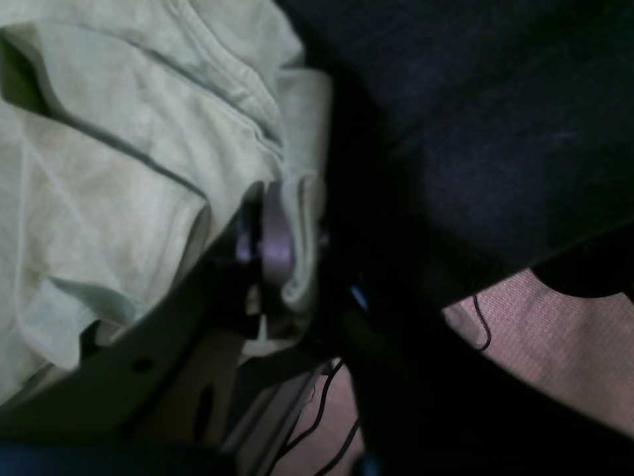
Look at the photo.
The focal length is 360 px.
i need the depth for the spot at pixel (31, 261)
18.0 centimeters.
Does the spot at pixel (267, 199) or the spot at pixel (535, 329) sit farther from the camera?
The spot at pixel (535, 329).
What is the depth separation between the spot at pixel (133, 108) and the spot at pixel (585, 388), the farther of the two?
69.8 centimeters.
Which is farther away in this picture, the spot at pixel (113, 242) or the spot at pixel (592, 133)?
The spot at pixel (113, 242).
Measure the straight-line distance from the spot at pixel (133, 108) to the spot at pixel (535, 329).
92.9 centimeters.
Give an estimate of the distance between the spot at pixel (585, 388) and the spot at pixel (592, 133).
97.0 centimeters.
